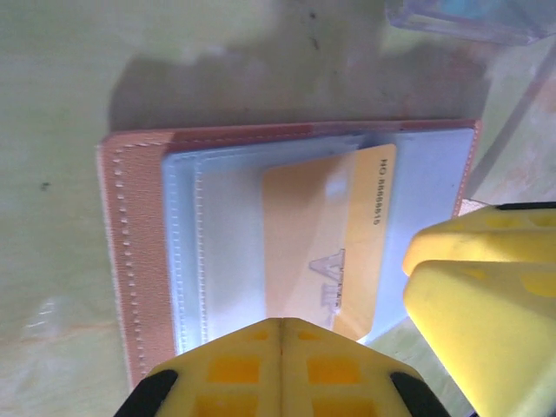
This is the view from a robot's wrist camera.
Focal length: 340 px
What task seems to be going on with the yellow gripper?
The gripper seems to be putting a card into a card holder or taking it out.
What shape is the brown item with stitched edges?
Rectangular with rounded corners
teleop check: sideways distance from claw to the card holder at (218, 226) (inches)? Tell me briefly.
Maybe 0.7 inches to the left.
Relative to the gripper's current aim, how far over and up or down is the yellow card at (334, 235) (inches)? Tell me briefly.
0.7 inches to the right and 0.1 inches up should do it.
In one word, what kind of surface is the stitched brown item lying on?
Tabletop
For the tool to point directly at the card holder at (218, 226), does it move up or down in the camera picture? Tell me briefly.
Needs to go up.
